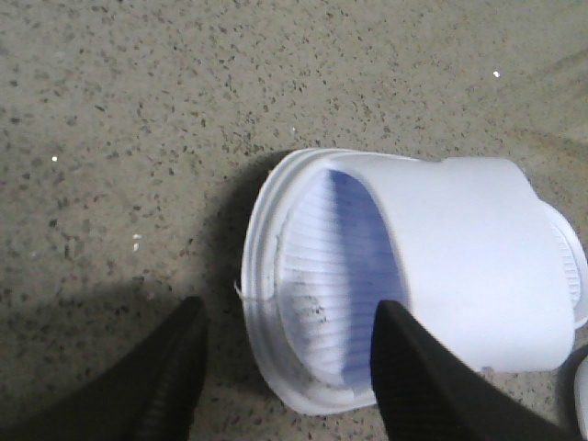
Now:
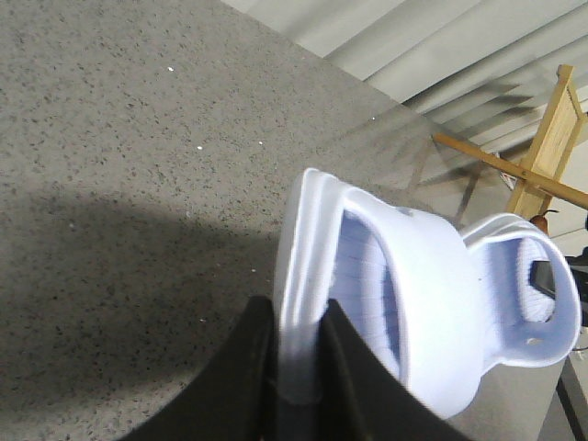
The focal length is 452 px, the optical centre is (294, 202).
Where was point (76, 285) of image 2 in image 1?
hidden
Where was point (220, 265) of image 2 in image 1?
hidden
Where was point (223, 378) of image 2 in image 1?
on the gripper
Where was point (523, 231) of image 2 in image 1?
out of view
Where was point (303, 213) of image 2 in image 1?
moved
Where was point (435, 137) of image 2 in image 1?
out of view
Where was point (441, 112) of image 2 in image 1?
out of view
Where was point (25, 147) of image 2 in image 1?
[215, 65]
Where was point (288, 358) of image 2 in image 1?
moved
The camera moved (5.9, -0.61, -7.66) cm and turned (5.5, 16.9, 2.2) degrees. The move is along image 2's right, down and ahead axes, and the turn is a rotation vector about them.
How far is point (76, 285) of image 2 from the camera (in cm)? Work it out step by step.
In image 1: hidden, so can't triangulate
Estimated depth ≈ 23.9 cm
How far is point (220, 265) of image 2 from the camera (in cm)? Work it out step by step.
In image 1: hidden, so can't triangulate
Estimated depth ≈ 32.9 cm
